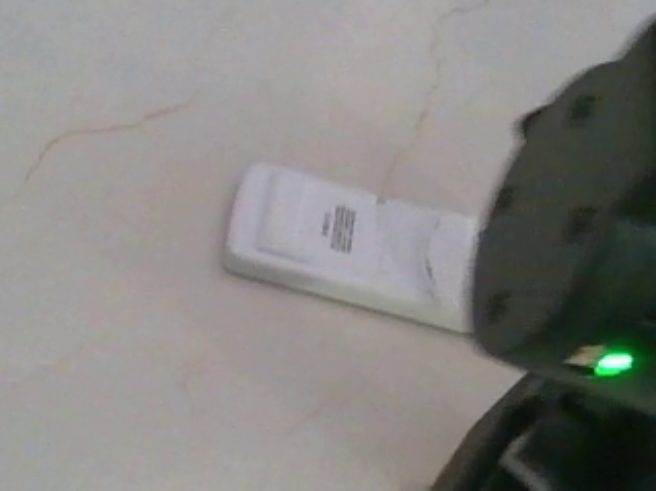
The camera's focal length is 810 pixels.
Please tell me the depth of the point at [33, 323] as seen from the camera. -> About 30.6 cm
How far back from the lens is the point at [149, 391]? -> About 30.3 cm
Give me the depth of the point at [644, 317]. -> About 12.4 cm
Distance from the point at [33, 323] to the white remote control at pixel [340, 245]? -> About 12.8 cm
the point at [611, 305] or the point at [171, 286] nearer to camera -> The point at [611, 305]
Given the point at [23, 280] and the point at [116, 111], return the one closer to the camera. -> The point at [23, 280]
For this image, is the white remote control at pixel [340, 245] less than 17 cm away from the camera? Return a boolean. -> False
